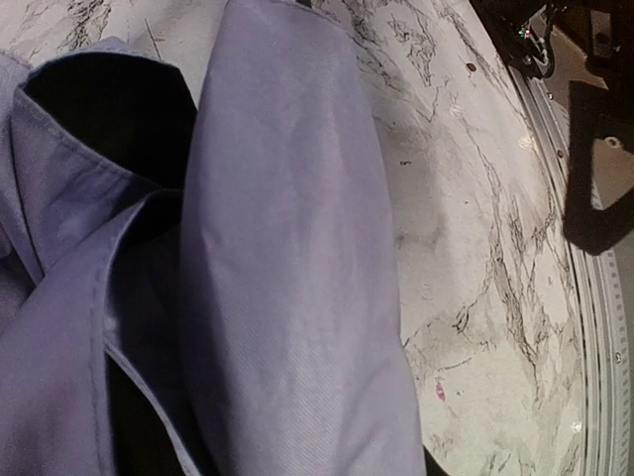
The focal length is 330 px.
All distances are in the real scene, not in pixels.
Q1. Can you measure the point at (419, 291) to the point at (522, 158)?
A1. Just about 6.0in.

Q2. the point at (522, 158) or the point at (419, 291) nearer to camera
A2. The point at (419, 291) is closer to the camera.

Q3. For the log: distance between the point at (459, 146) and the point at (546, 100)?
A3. Estimated: 8.1in.

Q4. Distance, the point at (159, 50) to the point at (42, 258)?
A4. Approximately 4.4in.

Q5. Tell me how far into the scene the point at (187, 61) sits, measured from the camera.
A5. The camera is 5.3in from the point at (187, 61).

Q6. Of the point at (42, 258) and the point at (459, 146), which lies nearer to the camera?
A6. That's the point at (42, 258).

